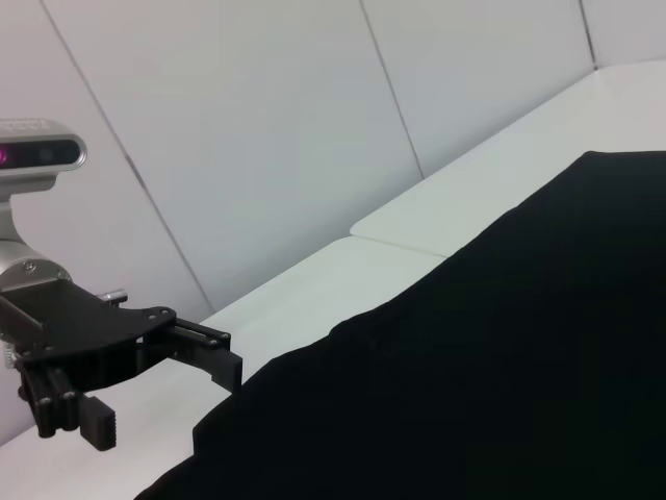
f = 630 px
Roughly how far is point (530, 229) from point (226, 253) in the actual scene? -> 42.2 cm
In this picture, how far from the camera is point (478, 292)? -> 60.3 cm
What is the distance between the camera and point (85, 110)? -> 77.2 cm
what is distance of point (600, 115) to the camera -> 91.5 cm
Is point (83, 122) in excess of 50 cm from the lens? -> yes
